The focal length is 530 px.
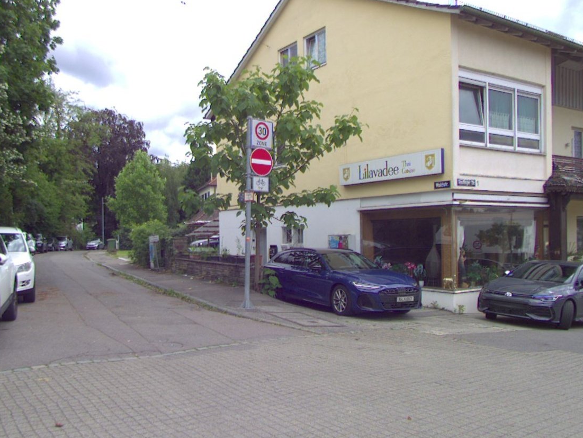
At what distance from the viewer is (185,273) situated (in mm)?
17941

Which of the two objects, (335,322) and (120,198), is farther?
(120,198)

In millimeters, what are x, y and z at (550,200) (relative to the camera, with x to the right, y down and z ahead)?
(7241, -481, 16284)

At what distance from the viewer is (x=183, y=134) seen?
1455cm

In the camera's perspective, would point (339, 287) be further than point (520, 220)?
No

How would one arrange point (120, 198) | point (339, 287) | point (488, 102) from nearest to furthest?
point (339, 287)
point (488, 102)
point (120, 198)

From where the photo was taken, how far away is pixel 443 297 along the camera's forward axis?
45.6 ft

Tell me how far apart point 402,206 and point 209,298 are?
5.96 meters

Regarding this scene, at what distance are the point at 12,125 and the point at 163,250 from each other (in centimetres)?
832

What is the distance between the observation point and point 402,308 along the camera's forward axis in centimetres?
1214

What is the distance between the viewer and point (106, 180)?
246ft

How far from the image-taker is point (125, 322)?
881 cm

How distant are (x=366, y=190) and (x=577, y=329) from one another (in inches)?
247

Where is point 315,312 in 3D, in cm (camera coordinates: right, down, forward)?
(48, 191, 1137)

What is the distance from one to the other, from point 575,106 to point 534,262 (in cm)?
893

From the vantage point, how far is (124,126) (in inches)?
3031

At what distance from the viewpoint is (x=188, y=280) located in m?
15.8

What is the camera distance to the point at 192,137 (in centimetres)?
1454

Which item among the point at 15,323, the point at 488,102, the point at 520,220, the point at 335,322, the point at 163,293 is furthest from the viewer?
the point at 520,220

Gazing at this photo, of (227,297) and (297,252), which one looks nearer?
(227,297)

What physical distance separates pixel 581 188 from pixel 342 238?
21.7 ft

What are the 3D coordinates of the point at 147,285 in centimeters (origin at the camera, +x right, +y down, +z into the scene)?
(-442, 196, 1562)

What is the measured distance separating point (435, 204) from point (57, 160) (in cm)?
4861
